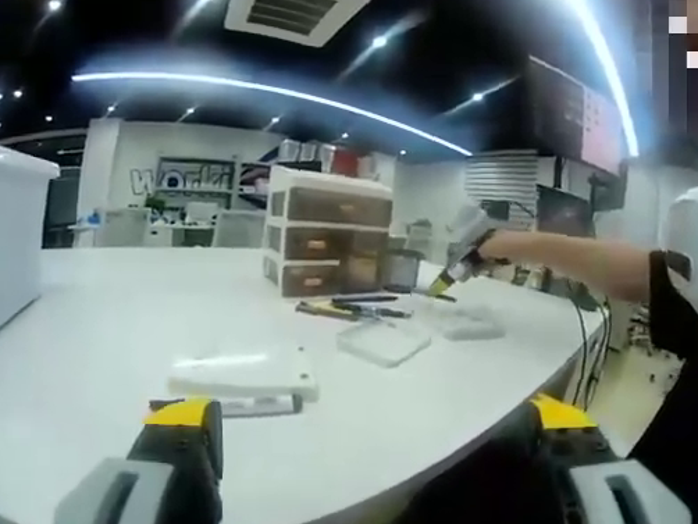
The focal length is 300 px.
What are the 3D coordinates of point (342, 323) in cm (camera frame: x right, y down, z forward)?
(-1.1, 9.6, 45.6)

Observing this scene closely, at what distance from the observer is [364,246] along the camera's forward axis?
59.7 cm

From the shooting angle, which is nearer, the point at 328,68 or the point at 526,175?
the point at 328,68

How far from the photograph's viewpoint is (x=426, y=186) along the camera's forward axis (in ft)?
17.825

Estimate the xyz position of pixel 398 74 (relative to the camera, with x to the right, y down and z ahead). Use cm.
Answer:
(52.8, -217.8, 285.8)

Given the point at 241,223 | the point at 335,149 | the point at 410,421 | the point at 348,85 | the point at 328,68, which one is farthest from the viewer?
the point at 335,149

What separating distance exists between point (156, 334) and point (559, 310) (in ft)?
2.808

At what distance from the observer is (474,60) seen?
88.66 inches

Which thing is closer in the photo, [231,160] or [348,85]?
[348,85]

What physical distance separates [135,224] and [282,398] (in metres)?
2.213

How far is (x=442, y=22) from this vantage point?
5.865 feet

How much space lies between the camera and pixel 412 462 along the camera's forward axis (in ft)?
0.554

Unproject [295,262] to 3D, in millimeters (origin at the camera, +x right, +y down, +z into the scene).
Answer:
(-97, 0, 523)

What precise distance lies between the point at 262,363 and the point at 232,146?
552.4 cm

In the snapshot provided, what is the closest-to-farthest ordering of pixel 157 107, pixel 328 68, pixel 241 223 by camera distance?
1. pixel 241 223
2. pixel 328 68
3. pixel 157 107

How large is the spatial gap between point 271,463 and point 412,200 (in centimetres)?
581.3

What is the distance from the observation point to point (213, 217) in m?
3.478

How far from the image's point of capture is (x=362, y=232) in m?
0.586

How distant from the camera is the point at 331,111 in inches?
170.63

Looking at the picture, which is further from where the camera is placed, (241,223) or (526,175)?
(526,175)

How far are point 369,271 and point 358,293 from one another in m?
0.052

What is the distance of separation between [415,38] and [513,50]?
3.107 feet

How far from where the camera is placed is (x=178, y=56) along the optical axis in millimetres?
2314
